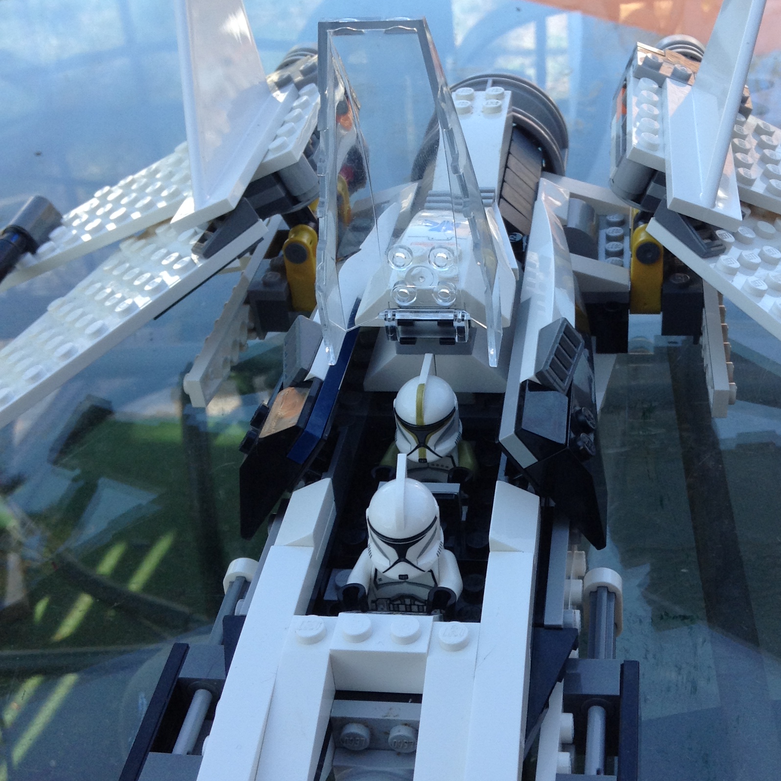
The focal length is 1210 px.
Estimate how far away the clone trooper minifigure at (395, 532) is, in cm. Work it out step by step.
Edges: (402, 453), (402, 612)
Actual size ≈ 2.8 cm
Size in the image = 612 - 453 = 159 px
Distance = focal length * actual size / size in the image = 1210 * 2.8 / 159 = 21.3 cm
